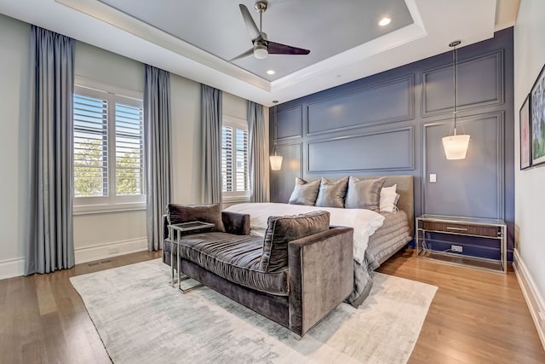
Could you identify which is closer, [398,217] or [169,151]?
[398,217]

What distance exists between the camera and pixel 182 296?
2416 mm

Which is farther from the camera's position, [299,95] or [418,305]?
[299,95]

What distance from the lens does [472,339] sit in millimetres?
1729

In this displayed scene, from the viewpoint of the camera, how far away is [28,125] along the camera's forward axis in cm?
305

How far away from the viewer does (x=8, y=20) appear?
2963 millimetres

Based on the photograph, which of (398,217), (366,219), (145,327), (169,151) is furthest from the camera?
(169,151)

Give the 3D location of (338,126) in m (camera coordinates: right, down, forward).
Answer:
(1.34, -1.12, 5.01)

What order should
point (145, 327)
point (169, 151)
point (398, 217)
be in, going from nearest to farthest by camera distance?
1. point (145, 327)
2. point (398, 217)
3. point (169, 151)

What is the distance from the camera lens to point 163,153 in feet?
13.8

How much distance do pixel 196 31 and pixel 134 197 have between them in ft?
8.82

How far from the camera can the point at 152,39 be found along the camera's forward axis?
336 centimetres

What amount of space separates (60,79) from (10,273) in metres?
2.45

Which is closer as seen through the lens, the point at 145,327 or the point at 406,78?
the point at 145,327

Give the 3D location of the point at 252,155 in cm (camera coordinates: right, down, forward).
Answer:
(-47, -62, 581)

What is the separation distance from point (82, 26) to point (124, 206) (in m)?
2.45

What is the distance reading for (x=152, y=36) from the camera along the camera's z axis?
3.35 meters

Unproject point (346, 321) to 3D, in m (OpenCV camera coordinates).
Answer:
(0.58, 1.11, 1.95)

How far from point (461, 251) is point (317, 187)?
230cm

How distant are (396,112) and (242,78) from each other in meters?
2.83

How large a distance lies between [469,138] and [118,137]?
5187 millimetres

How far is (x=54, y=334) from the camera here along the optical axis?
182cm

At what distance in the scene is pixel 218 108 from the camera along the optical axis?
16.8ft
